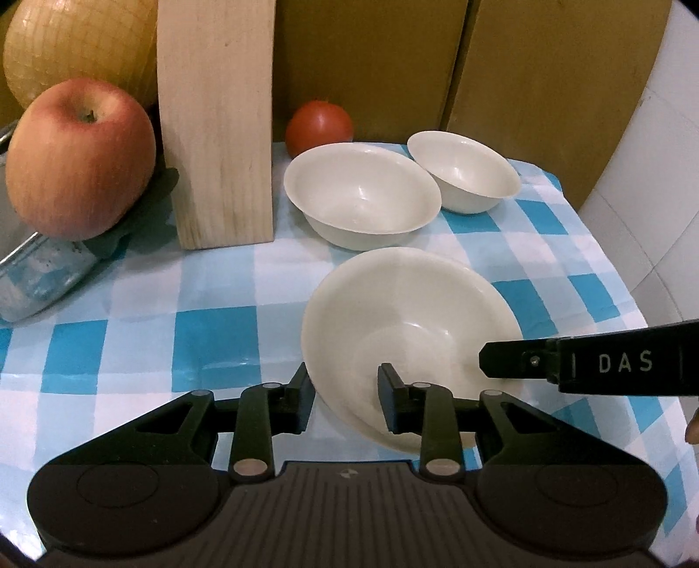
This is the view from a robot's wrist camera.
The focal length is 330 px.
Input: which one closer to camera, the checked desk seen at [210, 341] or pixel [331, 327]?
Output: Pixel [331, 327].
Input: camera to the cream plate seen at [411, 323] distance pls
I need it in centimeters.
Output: 19.2 cm.
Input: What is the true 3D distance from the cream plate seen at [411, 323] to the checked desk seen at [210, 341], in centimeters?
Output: 12.3 cm.
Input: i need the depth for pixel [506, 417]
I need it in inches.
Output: 3.0 in.
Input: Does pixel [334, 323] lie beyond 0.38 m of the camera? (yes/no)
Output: No.
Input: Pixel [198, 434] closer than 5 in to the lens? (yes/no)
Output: Yes.
